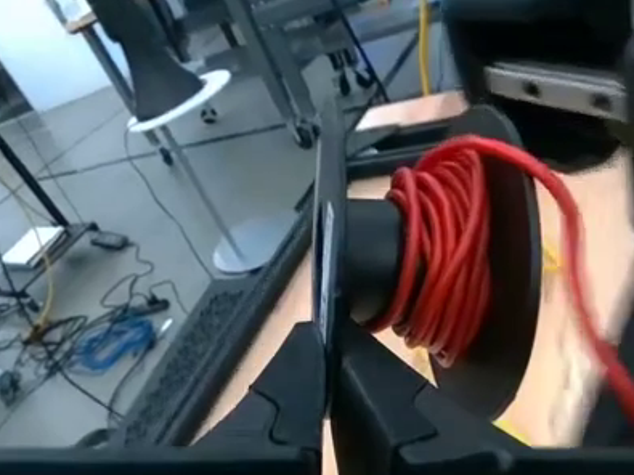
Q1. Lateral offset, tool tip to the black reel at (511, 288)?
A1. 3.5 centimeters to the right

